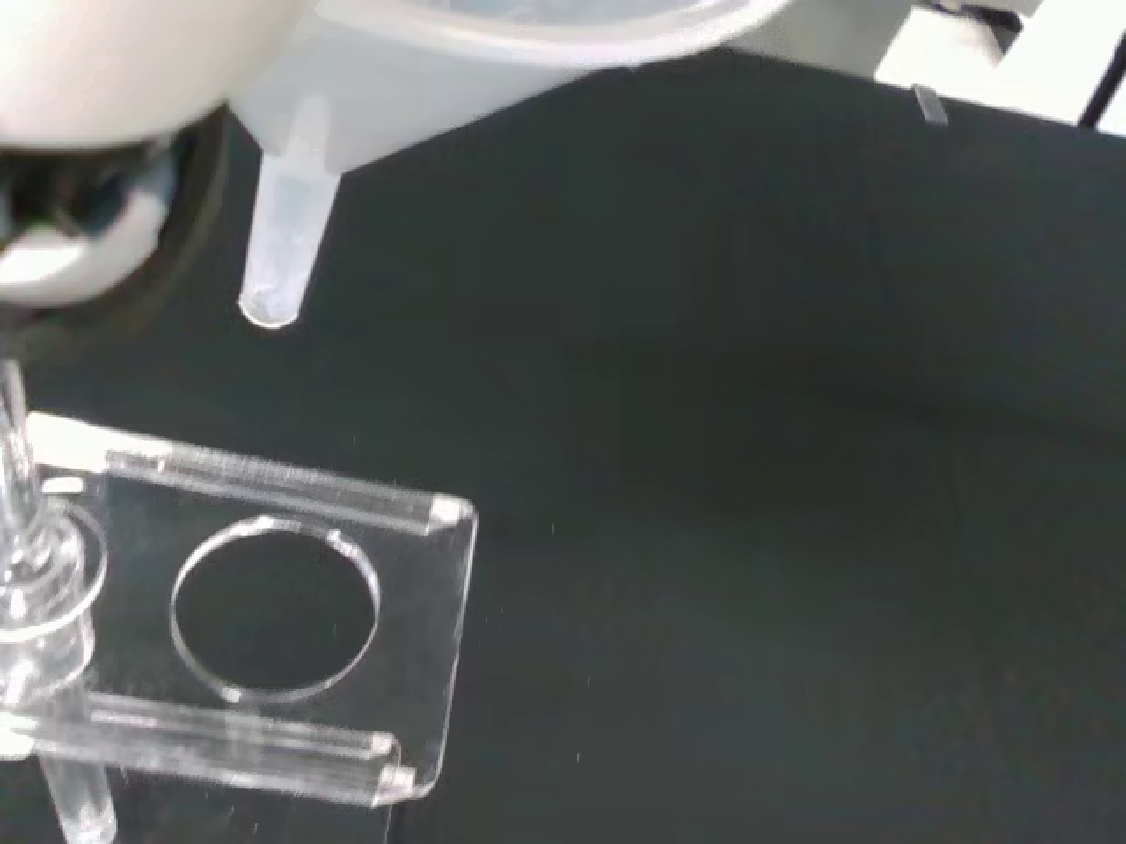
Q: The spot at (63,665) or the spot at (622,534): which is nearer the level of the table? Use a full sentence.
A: The one that's lower is the spot at (622,534).
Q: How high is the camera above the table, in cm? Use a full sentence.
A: The lens's height over the table is 41.0 cm.
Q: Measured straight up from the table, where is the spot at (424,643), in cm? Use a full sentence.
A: Measured up from the table, the spot at (424,643) is at 18.0 cm.
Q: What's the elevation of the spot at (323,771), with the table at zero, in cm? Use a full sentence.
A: The spot at (323,771) is 17.4 cm above the table.
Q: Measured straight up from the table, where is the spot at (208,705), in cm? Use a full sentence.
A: The spot at (208,705) is 17.7 cm above the table.
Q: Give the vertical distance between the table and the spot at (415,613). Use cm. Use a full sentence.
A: The spot at (415,613) is 18.0 cm above the table.
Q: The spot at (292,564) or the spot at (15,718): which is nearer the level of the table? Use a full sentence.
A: The one that's lower is the spot at (292,564).
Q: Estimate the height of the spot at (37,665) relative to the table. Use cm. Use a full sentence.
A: Relative to the table, the height of the spot at (37,665) is 17.7 cm.
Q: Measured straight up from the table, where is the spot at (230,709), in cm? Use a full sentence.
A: Measured up from the table, the spot at (230,709) is at 17.8 cm.
